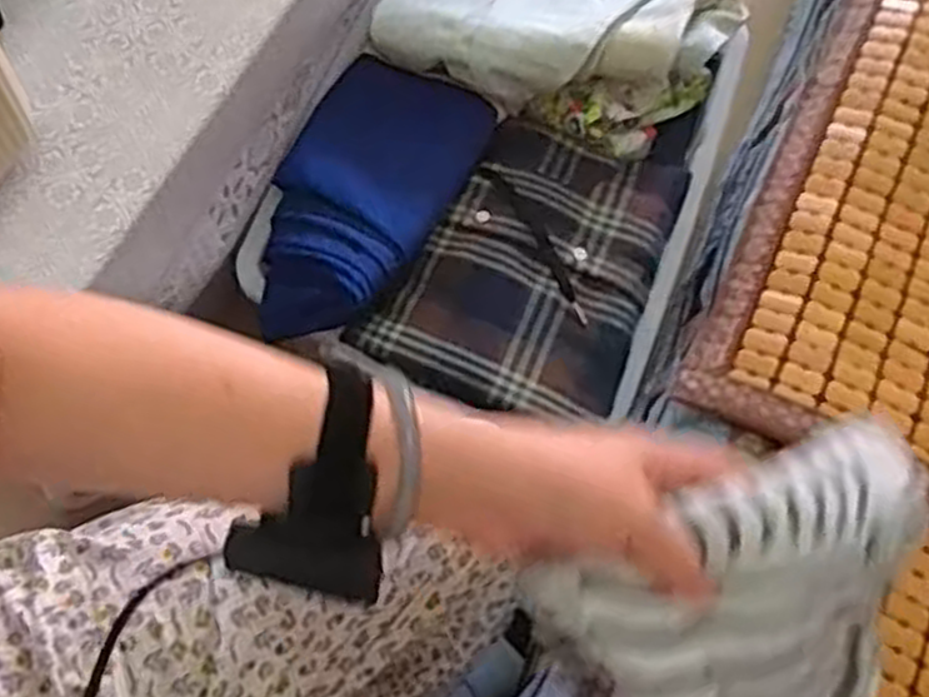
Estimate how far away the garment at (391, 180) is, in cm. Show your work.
Edges: (435, 78), (267, 340)
Real size ≈ 26.5 cm
Apparent size = sqrt((435 - 267)^2 + (340 - 78)^2) = 311 px
Focal length ≈ 960 px
Depth = focal length * real size / apparent size = 960 * 26.5 / 311 = 81.8 cm
